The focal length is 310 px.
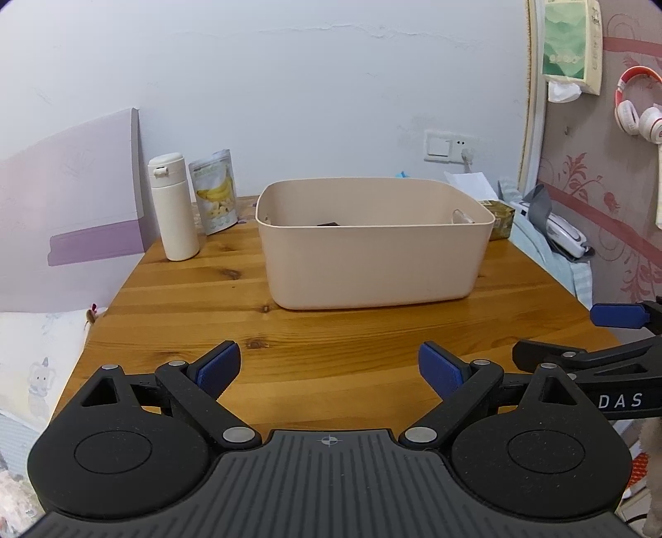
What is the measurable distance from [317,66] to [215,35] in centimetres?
28.0

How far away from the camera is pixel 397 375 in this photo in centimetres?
29.1

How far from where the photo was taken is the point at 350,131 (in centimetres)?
75.8

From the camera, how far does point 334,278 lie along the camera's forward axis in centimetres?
34.3

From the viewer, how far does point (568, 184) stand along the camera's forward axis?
0.71 metres

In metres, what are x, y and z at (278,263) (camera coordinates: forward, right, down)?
(0.335, -0.056, -0.008)

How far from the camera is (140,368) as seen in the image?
0.29m

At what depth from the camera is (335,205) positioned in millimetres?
500

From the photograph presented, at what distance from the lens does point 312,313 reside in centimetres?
37.8

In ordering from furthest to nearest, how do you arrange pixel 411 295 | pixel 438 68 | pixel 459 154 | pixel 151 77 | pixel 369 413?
pixel 459 154 → pixel 438 68 → pixel 151 77 → pixel 411 295 → pixel 369 413

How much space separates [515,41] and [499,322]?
3.058 feet

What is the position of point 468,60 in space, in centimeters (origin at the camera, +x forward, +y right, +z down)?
(68.0, 40.8, -61.7)

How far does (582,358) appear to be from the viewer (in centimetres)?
10.3

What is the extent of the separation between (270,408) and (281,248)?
161 mm

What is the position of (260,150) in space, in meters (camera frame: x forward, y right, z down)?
(0.747, -0.181, -0.314)

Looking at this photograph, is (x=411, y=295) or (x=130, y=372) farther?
(x=411, y=295)

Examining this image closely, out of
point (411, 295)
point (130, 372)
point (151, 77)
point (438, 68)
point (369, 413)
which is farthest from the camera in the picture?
point (438, 68)

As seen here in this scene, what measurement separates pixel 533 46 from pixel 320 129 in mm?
792

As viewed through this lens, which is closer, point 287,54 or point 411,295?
point 411,295

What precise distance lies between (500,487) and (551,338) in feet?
1.25

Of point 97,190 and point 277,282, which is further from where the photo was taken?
point 97,190

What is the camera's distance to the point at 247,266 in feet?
1.56

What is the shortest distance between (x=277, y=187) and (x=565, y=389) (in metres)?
0.46
